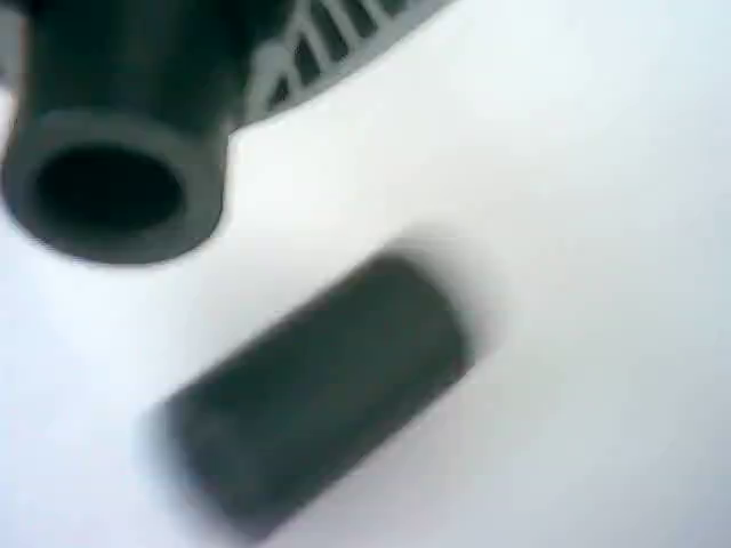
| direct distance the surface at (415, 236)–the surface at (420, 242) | 0.3 centimetres |
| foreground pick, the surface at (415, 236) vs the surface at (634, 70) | the surface at (634, 70) |
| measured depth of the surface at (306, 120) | 15.9 centimetres |
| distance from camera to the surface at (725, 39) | 14.3 centimetres |
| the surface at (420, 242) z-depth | 17.8 centimetres |
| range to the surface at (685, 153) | 16.0 centimetres |
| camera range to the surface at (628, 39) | 14.4 centimetres |
